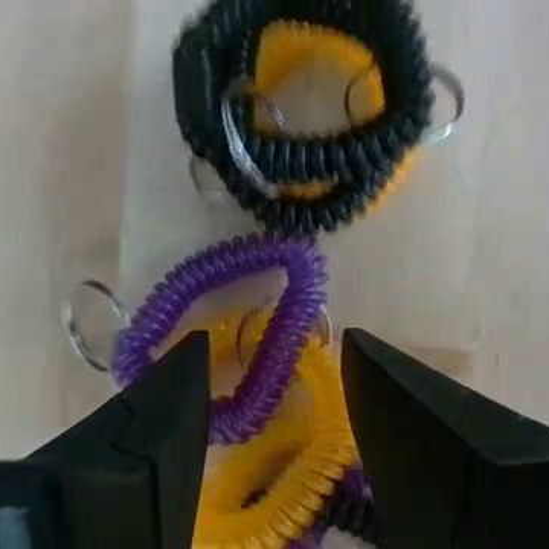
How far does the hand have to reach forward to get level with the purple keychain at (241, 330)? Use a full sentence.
In the gripper's forward direction, the gap from the tips to the purple keychain at (241, 330) measures 10mm.

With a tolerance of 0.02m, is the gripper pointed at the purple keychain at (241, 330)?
Yes.

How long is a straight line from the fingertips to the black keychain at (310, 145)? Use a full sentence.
The Euclidean distance from the gripper fingertips to the black keychain at (310, 145) is 45mm.

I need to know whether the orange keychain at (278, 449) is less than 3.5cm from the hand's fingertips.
Yes.

